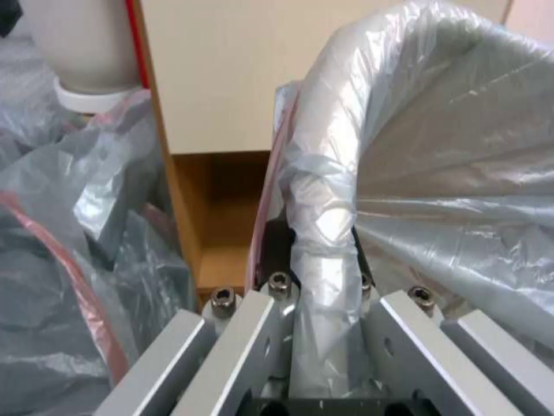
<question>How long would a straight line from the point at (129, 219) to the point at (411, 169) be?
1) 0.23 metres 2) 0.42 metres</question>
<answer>2</answer>
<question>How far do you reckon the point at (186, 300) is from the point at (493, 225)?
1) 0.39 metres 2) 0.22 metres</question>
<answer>1</answer>
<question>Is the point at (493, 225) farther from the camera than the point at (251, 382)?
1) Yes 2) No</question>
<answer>1</answer>
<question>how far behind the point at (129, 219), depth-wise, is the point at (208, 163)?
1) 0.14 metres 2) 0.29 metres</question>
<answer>1</answer>
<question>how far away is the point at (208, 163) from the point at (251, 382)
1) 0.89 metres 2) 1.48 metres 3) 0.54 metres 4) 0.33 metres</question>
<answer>3</answer>
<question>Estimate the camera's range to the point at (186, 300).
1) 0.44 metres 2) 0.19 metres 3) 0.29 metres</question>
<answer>1</answer>
